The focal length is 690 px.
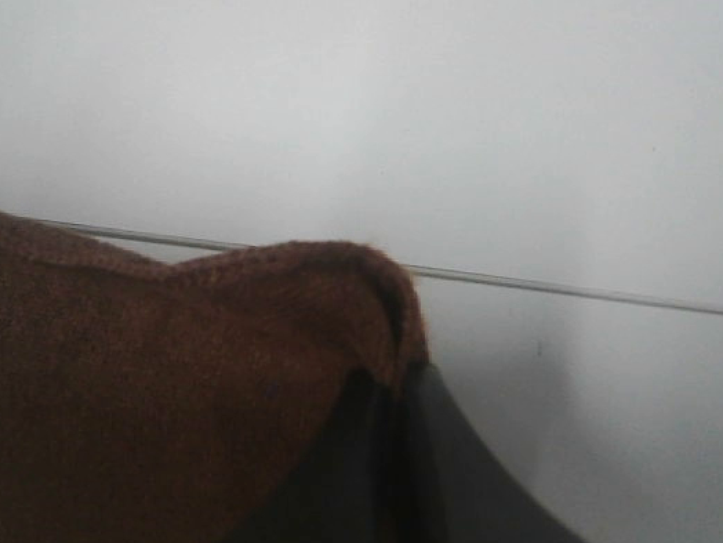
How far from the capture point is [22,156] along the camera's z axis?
0.281 meters

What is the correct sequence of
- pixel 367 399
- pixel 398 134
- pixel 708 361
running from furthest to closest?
1. pixel 398 134
2. pixel 708 361
3. pixel 367 399

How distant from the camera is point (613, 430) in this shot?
0.574 ft

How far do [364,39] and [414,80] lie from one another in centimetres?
3.3

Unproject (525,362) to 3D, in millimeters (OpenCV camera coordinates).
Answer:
(45, 25, 190)

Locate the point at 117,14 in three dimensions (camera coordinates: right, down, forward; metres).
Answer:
(-0.111, -0.117, 0.316)

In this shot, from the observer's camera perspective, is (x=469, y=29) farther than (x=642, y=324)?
Yes

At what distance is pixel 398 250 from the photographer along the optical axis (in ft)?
0.716

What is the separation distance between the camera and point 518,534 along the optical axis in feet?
0.234

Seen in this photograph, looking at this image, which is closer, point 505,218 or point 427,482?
point 427,482

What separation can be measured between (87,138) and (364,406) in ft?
0.725

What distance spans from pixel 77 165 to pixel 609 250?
199 mm

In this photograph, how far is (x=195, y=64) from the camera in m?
0.287

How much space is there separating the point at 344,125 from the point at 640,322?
0.124 m

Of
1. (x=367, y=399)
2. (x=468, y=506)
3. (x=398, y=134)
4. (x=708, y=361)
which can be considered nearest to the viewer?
(x=468, y=506)

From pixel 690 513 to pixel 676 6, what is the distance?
17.3 cm

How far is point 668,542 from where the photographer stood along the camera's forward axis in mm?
160

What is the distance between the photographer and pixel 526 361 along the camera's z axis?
19.0 centimetres

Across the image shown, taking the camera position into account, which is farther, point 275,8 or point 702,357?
point 275,8

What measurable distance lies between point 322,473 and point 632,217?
152mm

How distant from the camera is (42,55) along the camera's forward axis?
0.312m

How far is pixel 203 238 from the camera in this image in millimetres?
241

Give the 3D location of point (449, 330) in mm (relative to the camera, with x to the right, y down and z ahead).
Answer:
(25, 17, 200)
